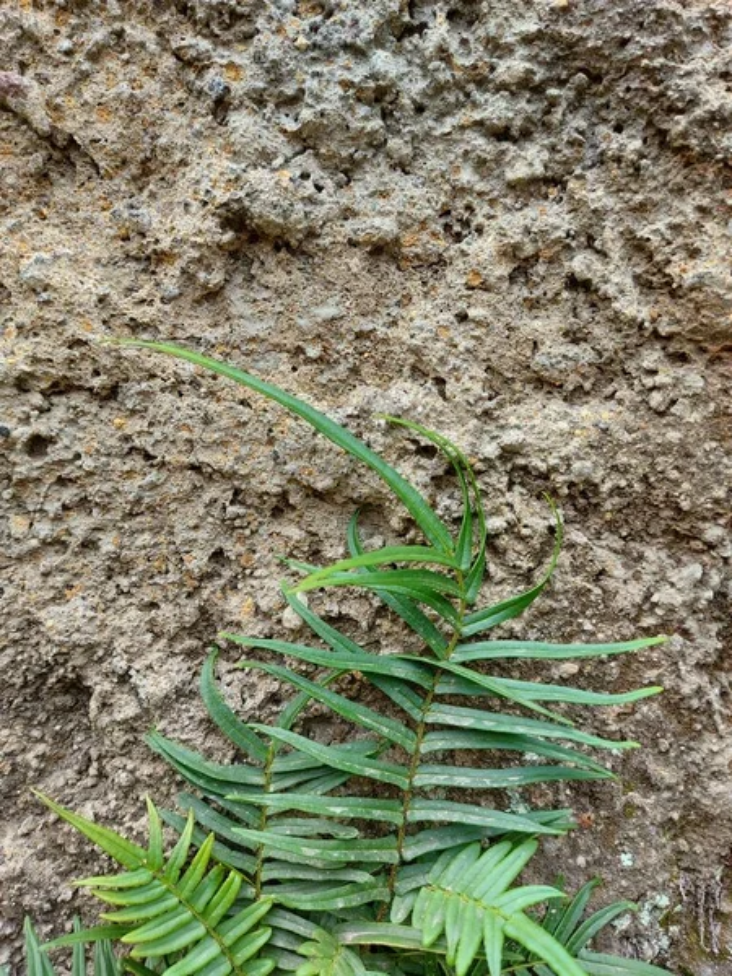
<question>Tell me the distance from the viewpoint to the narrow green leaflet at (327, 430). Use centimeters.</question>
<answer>~23.3 cm</answer>
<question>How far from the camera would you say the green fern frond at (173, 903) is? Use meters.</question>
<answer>~0.237 m</answer>
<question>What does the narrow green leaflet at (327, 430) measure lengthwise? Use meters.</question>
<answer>~0.099 m</answer>
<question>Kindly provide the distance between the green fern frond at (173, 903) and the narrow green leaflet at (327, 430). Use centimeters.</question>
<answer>~12.9 cm</answer>
